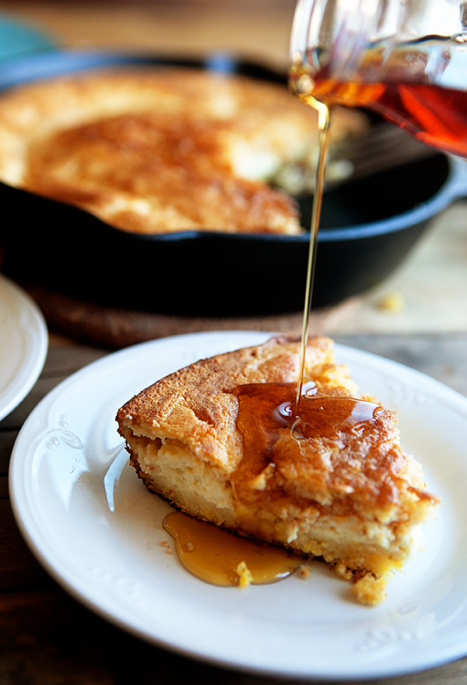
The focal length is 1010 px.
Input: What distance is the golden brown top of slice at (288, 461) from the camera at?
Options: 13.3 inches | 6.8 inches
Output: 13.3 inches
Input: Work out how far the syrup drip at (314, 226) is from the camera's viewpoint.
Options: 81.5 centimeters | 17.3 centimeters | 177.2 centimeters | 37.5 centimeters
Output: 37.5 centimeters
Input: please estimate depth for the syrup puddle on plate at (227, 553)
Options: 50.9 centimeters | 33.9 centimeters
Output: 33.9 centimeters
